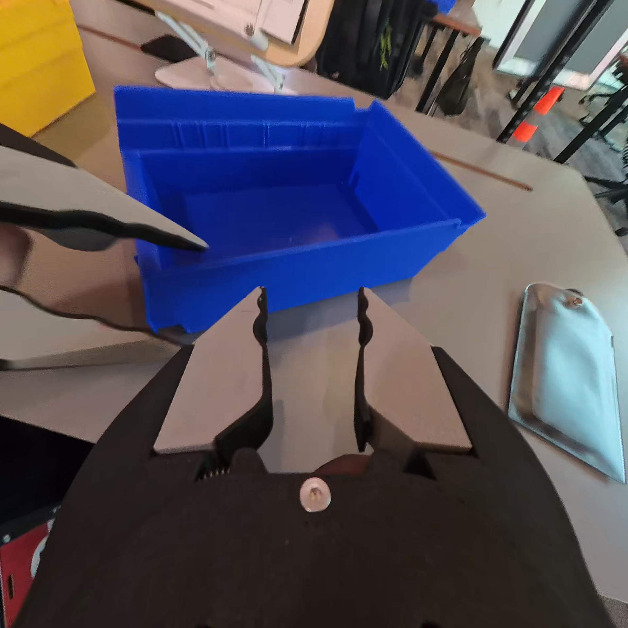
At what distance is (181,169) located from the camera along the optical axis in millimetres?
294

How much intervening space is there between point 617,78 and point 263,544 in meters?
3.745

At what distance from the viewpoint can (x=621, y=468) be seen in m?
0.244

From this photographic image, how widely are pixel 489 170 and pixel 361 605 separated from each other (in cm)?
66.0

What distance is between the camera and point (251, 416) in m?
0.068

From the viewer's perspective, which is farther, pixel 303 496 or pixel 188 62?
pixel 188 62

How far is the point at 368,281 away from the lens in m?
0.272

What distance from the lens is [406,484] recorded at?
5.1 cm

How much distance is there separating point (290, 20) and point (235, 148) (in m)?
0.166

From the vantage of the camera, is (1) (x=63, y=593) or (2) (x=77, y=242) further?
(2) (x=77, y=242)

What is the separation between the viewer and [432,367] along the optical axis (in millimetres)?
84

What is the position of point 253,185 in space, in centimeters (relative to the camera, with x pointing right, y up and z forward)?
(-7.9, 16.7, 34.4)

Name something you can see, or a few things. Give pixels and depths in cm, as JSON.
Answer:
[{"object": "blue box", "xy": [299, 271], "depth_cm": 20.3}, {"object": "bench", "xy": [476, 271], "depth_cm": 35.3}]

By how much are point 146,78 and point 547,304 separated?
68.3cm

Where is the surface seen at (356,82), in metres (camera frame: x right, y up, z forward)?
(0.241, 1.306, 1.489)

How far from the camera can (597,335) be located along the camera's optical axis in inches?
12.39

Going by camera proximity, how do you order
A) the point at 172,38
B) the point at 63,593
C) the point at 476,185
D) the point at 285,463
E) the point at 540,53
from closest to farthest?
the point at 63,593
the point at 285,463
the point at 476,185
the point at 172,38
the point at 540,53

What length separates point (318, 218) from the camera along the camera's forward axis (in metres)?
0.343
